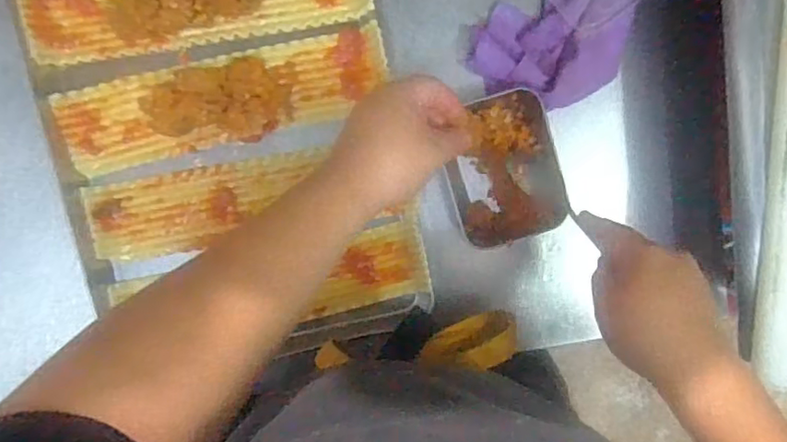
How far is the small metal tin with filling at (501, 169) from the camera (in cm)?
59.1
